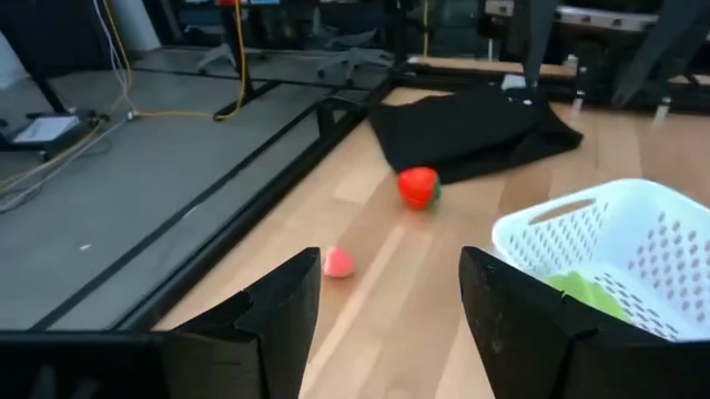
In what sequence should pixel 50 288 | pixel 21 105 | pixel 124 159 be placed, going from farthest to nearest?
pixel 21 105, pixel 124 159, pixel 50 288

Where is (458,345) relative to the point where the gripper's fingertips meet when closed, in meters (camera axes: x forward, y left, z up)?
(0.164, -0.067, -0.090)

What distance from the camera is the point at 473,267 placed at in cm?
9.4

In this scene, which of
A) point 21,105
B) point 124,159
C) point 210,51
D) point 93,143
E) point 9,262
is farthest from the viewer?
point 210,51

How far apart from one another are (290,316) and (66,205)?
250.7 centimetres

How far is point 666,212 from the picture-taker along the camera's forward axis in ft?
0.86

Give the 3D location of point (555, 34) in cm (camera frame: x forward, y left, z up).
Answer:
(28.8, -16.0, 13.7)

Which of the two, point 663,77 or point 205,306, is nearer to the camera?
point 663,77

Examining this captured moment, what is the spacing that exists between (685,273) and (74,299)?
183.1cm

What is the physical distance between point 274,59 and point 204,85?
0.83m

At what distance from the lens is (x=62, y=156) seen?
2453 mm

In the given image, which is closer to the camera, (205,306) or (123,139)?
(205,306)

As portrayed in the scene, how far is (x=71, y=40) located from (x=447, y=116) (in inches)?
156.78

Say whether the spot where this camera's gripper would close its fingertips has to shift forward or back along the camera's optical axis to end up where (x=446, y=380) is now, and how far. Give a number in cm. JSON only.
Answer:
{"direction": "forward", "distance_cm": 14.4}

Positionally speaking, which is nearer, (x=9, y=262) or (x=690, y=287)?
(x=690, y=287)

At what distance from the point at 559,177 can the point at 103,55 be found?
4211 millimetres

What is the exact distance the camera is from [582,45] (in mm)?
286

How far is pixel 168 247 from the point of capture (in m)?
1.64

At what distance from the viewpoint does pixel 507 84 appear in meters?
0.58

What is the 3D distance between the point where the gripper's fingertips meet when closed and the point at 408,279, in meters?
0.23

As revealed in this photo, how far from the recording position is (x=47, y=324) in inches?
53.21

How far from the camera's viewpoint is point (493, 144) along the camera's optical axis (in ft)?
1.47

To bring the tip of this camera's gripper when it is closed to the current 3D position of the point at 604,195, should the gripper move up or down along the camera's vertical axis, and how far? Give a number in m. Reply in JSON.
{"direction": "up", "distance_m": 0.025}

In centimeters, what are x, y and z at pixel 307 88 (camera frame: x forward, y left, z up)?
(303.1, 42.7, 97.2)

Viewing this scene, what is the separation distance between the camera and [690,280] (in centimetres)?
25.6

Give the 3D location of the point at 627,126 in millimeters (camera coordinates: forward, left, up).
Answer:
(498, -377, 107)

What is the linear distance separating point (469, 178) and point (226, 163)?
1980 millimetres
